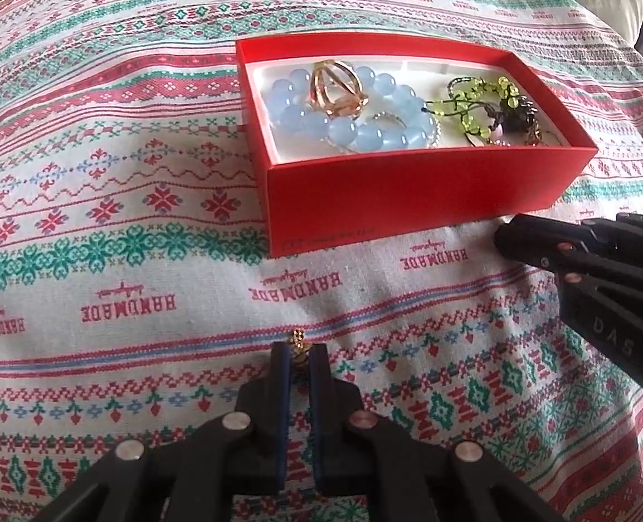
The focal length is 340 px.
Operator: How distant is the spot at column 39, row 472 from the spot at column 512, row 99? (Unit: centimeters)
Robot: Approximately 28.3 cm
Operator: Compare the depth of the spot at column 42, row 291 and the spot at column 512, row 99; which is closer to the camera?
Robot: The spot at column 42, row 291
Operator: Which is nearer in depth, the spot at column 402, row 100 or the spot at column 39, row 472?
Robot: The spot at column 39, row 472
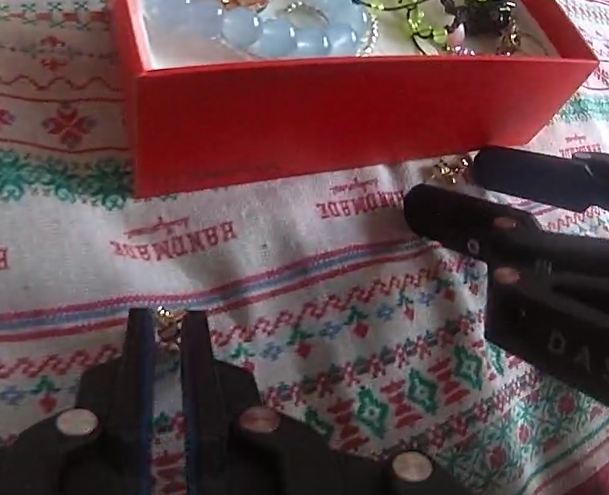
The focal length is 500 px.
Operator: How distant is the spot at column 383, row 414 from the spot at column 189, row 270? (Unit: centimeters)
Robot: Approximately 7.4 cm
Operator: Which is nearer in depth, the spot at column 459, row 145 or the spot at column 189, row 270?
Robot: The spot at column 189, row 270
